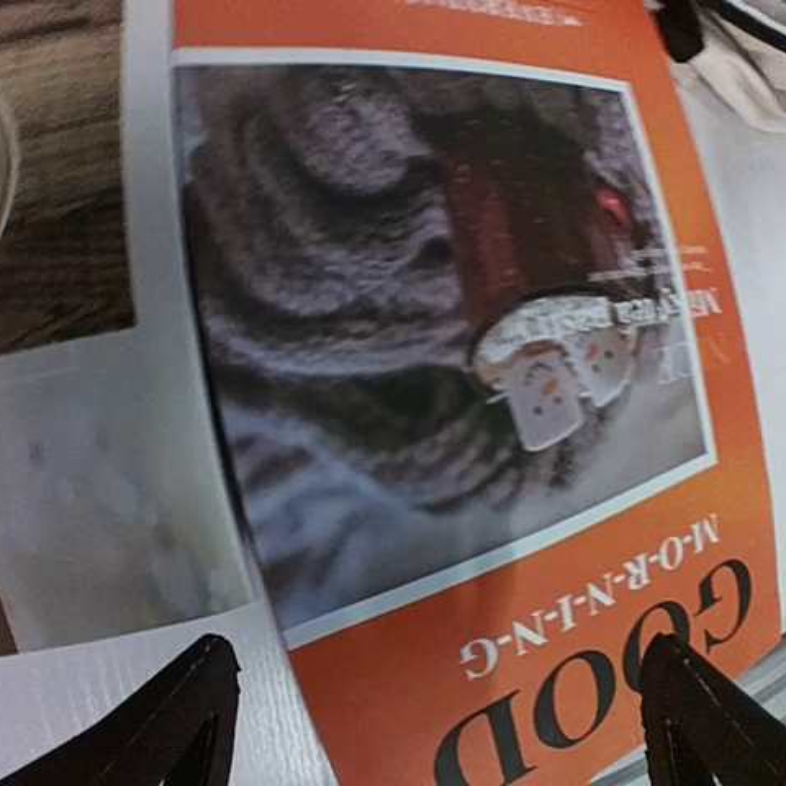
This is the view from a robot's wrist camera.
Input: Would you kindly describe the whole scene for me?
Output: An orange-bordered printed cover lies upside down across the view, with a large photo of a drink and knitted fabric in the middle. Pale surfaces and a dark wood-grain area can be seen around it. Two dark gripper fingers reach in from the bottom corners, and part of a black object is at the top right.
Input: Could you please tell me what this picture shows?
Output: It shows an upside-down orange magazine or printed cover with a photo of a mug topped with snowman-faced marshmallows beside grey knitted fabric, with dark gripper fingers at the bottom edge.
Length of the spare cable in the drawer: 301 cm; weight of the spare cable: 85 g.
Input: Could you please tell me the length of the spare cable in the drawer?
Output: 301 cm
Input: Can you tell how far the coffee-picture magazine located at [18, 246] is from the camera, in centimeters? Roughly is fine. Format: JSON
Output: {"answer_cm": 9}
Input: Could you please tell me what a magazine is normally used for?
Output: It is normally used for reading articles and looking at pictures.
